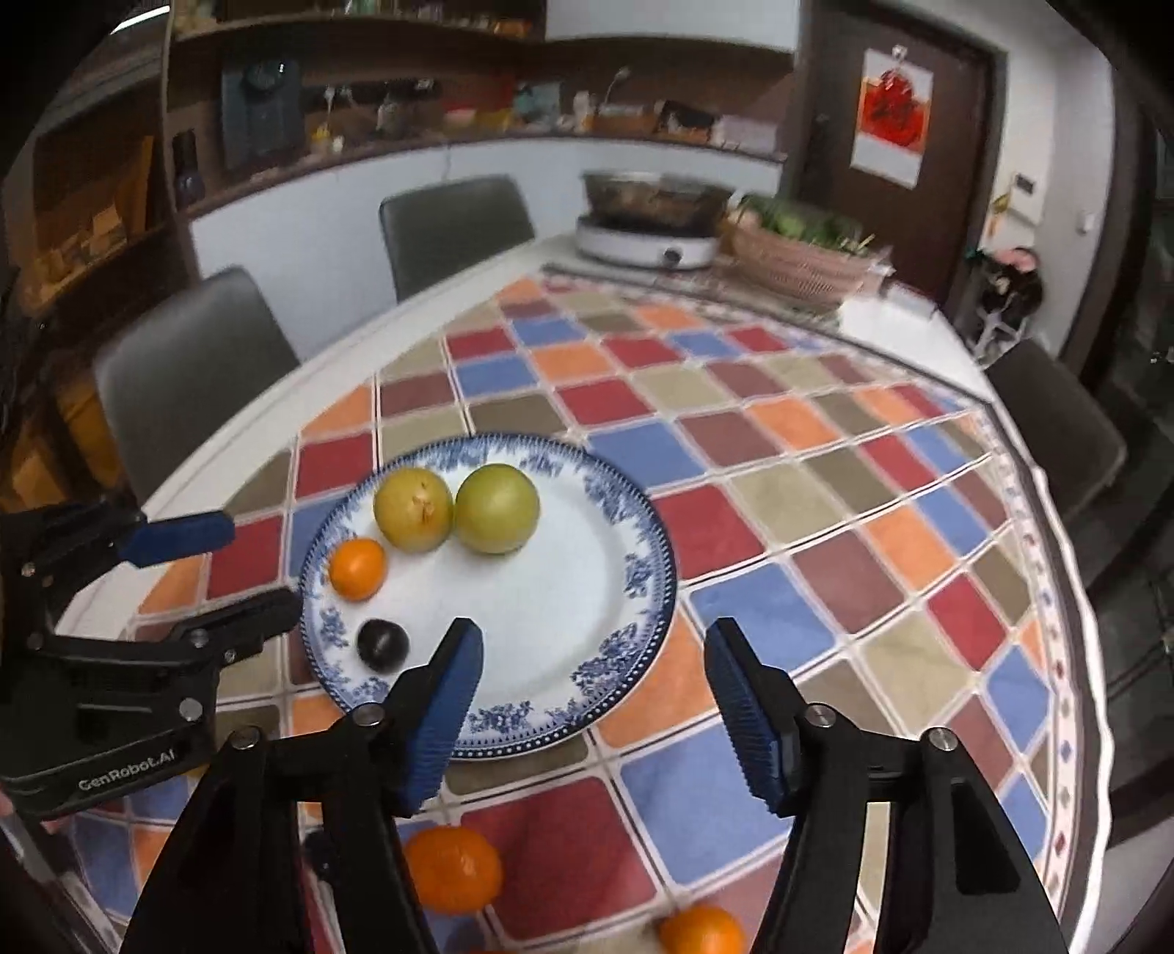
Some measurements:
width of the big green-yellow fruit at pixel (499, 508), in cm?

The big green-yellow fruit at pixel (499, 508) is roughly 4.5 cm across.

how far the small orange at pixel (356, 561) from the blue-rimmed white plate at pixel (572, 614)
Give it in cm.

The straight-line distance between the small orange at pixel (356, 561) and the blue-rimmed white plate at pixel (572, 614) is 11.9 cm.

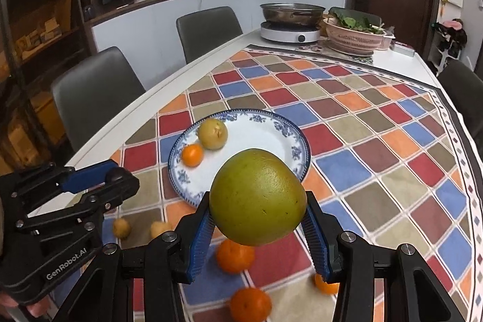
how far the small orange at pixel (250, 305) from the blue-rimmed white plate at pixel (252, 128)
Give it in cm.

The straight-line distance between the small orange at pixel (250, 305) and the blue-rimmed white plate at pixel (252, 128) is 27.8 cm.

